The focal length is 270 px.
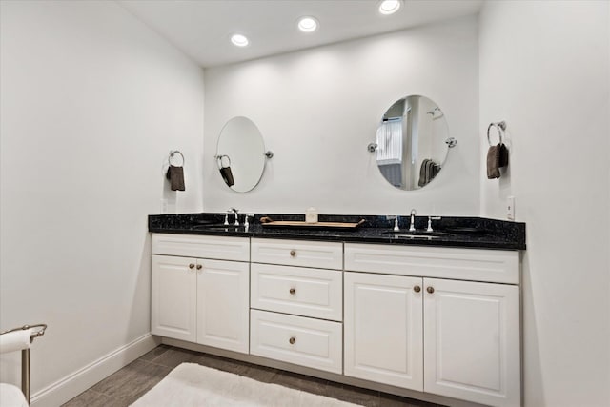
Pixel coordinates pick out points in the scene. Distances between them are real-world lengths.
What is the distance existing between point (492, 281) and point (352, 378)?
0.99m

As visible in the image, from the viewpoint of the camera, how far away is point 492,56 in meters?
1.71

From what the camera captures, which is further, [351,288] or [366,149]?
[366,149]

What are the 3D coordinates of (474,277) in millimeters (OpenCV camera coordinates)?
(856, 376, 1387)

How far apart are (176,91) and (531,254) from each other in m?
2.70

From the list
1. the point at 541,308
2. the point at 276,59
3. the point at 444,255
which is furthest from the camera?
the point at 276,59

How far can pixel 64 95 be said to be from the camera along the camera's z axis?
154 centimetres

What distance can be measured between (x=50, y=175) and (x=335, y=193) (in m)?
1.81

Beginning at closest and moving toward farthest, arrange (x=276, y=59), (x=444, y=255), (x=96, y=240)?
1. (x=444, y=255)
2. (x=96, y=240)
3. (x=276, y=59)

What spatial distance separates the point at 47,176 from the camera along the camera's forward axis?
1.46 m

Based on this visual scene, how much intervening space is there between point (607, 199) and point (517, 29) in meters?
1.06

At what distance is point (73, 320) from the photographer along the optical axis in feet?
5.22

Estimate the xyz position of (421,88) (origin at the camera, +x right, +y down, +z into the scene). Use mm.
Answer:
(885, -874, 2078)

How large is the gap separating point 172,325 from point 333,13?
2534 mm

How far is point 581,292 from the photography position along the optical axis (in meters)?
0.90

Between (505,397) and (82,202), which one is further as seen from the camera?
(82,202)

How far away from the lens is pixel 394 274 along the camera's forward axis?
1.52m

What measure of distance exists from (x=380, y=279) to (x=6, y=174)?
194cm

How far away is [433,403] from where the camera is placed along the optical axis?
1533mm

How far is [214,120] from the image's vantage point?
2.67 m

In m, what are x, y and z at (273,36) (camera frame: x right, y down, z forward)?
(-0.26, -1.34, 2.21)

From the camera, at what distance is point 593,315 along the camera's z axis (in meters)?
0.85

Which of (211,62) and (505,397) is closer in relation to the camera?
(505,397)
